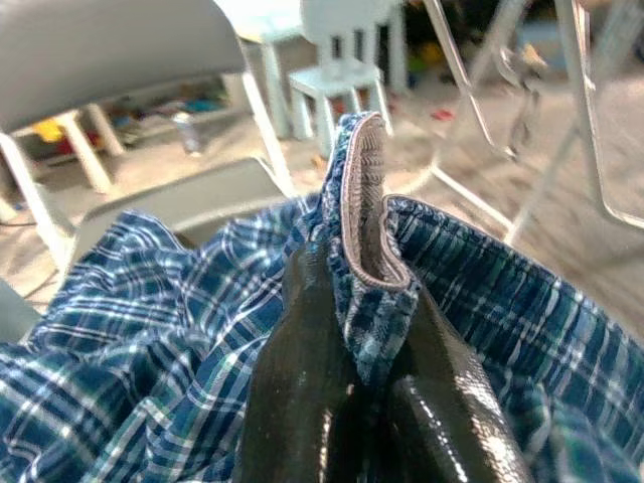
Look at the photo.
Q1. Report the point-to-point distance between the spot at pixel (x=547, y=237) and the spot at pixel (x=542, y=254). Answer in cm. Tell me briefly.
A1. About 7.2 cm, straight-line.

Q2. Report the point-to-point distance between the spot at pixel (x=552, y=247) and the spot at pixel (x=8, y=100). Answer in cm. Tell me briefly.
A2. About 122.1 cm, straight-line.

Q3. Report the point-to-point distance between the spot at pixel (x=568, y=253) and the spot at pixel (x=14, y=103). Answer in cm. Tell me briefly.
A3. About 123.2 cm, straight-line.

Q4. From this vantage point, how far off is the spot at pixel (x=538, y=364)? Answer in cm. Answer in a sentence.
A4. It's about 11.2 cm away.

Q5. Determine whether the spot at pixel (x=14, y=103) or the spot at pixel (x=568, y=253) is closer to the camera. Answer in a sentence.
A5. The spot at pixel (x=14, y=103) is closer.

